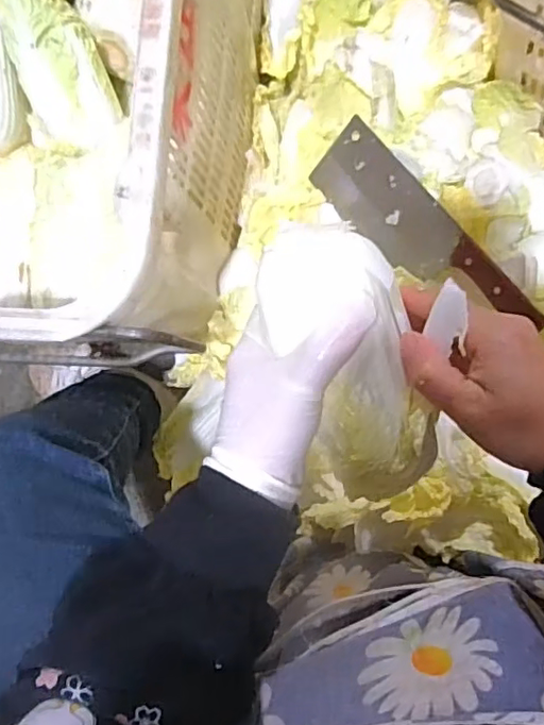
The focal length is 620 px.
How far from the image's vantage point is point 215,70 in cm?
59.1

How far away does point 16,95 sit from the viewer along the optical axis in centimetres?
64.1

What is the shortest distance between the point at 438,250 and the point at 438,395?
38.5cm

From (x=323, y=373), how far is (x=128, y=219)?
0.718 feet

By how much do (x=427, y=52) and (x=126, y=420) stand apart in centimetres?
49.1

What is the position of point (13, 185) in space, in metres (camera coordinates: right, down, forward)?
(-0.245, -0.165, 0.636)

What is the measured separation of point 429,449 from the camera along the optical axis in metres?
0.33

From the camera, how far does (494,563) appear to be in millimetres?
469

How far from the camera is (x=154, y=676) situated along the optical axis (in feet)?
0.86

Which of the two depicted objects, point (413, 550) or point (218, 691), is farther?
point (413, 550)

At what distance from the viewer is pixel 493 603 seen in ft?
1.06

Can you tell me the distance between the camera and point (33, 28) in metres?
0.60

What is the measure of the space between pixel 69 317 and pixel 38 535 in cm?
15.0

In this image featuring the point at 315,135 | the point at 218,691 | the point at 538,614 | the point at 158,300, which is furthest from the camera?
the point at 315,135

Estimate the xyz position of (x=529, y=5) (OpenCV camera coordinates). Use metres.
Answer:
(0.202, -0.275, 0.505)

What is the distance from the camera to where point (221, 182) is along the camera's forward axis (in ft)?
2.08

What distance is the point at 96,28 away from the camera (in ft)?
2.11

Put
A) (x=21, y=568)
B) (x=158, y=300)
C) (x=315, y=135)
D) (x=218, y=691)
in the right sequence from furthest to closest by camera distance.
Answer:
(x=315, y=135) > (x=158, y=300) > (x=21, y=568) > (x=218, y=691)

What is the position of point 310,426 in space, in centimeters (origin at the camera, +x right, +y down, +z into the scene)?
(2.0, 3.2, 30.2)

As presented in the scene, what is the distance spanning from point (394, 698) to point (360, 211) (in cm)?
50.7

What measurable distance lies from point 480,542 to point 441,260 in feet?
0.94

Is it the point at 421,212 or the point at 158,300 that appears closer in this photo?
the point at 158,300
